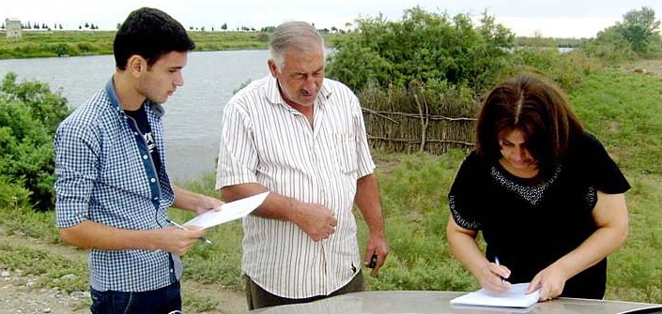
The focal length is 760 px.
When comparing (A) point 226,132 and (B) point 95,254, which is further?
(A) point 226,132

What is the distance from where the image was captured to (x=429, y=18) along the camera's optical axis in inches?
632

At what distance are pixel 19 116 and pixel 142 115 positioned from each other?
8634 millimetres

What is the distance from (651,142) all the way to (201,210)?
484 inches

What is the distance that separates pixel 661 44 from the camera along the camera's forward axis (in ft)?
104

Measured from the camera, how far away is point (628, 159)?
1208 centimetres

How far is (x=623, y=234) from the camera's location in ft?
7.45

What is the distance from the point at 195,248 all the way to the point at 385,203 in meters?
3.00

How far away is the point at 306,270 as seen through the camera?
2767mm

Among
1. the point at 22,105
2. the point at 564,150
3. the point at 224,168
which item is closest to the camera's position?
the point at 564,150

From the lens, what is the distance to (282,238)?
9.06 ft

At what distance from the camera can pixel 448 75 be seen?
1574 cm

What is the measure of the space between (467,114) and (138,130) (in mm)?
10926

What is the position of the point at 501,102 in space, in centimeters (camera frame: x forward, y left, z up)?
(217, -49, 16)

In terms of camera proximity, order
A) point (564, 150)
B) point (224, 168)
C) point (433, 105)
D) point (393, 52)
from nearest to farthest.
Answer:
point (564, 150) < point (224, 168) < point (433, 105) < point (393, 52)

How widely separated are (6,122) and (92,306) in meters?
8.53

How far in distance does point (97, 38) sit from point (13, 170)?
3.38 meters

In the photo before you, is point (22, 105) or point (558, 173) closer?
point (558, 173)

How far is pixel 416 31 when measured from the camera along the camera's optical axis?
15966 mm

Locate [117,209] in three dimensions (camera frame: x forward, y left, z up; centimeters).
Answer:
(223, 62, -15)

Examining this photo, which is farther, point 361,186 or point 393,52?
point 393,52

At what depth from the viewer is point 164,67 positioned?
2202 millimetres

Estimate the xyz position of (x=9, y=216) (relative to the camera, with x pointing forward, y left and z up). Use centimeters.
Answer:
(770, 323, -60)
